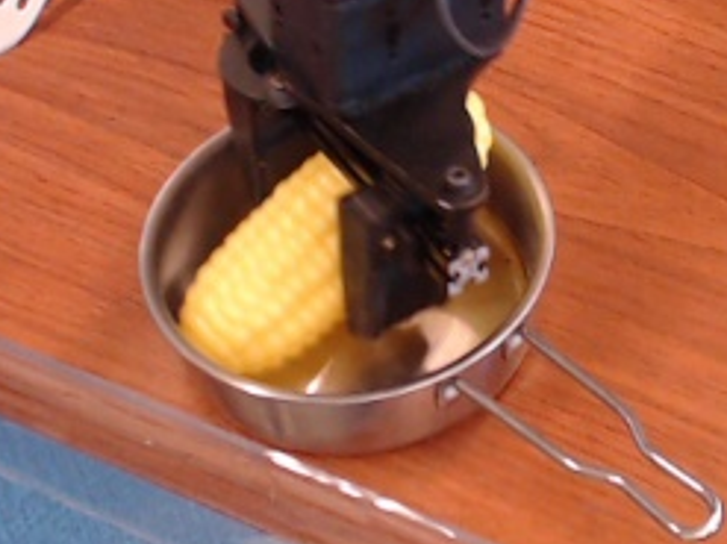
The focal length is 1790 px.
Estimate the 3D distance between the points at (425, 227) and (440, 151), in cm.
1.9
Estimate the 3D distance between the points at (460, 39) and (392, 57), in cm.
1.8
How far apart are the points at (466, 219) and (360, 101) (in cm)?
3.6
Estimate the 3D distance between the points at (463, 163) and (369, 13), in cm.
3.7
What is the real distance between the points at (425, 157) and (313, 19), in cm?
3.7
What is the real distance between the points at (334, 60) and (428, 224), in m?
0.042
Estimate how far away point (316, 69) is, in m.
0.386
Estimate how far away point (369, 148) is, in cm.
38.4
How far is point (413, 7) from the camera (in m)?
0.383
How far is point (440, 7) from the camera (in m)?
0.388
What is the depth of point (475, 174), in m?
0.378
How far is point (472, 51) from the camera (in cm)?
40.4
